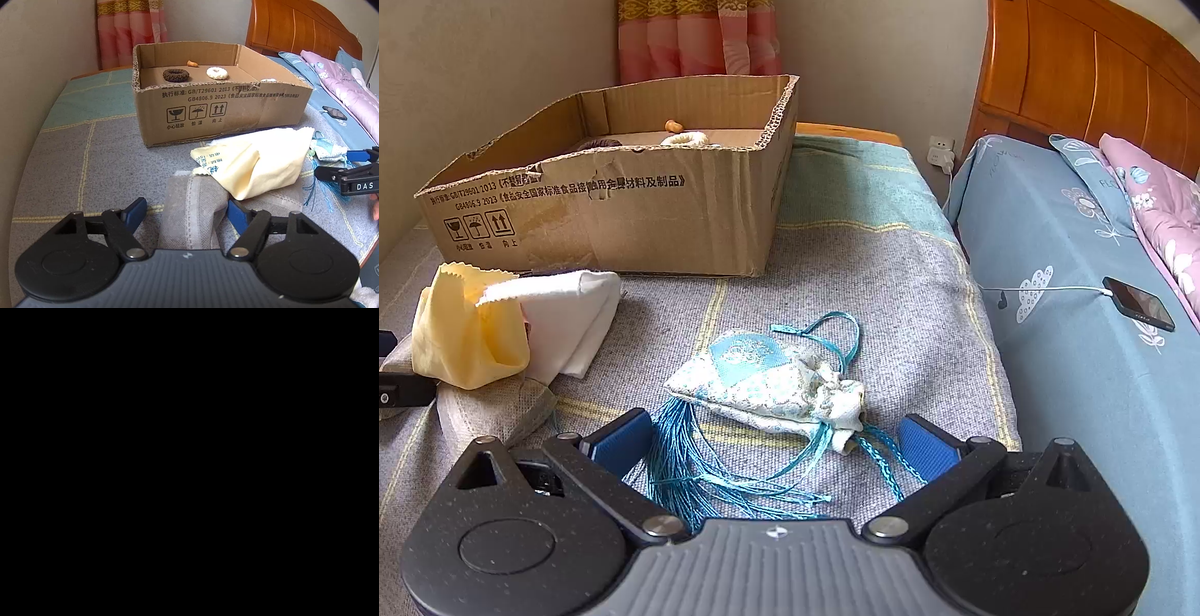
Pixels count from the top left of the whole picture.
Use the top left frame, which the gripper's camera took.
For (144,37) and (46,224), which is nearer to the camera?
(46,224)

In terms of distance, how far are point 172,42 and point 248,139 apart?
28.5 centimetres

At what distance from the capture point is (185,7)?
2.700 feet

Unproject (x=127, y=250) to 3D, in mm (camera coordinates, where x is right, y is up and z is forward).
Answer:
(-24, -36, 60)

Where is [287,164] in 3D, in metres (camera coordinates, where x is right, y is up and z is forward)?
(0.084, -0.004, 0.132)

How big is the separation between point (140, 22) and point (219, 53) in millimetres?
484

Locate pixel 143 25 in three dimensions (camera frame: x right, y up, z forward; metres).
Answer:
(-0.191, 0.585, 0.593)

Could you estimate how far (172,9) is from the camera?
0.818m

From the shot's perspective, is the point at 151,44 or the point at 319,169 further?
the point at 151,44

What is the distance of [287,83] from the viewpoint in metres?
0.184

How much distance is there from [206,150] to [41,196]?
0.652ft

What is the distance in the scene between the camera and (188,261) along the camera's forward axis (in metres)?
0.056

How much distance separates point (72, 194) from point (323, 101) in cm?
97.0

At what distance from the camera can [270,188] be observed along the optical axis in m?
0.140

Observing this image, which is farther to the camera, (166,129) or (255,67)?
(255,67)

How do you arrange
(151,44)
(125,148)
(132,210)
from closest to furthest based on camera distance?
(132,210), (125,148), (151,44)

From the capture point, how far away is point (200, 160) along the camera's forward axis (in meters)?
0.171

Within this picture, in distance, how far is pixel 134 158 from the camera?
197 millimetres

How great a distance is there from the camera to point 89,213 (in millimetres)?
149

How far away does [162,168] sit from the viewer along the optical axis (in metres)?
0.190

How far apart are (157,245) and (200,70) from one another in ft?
1.148

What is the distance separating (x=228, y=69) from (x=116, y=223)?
401mm

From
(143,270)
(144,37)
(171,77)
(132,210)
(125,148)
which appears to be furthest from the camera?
(144,37)
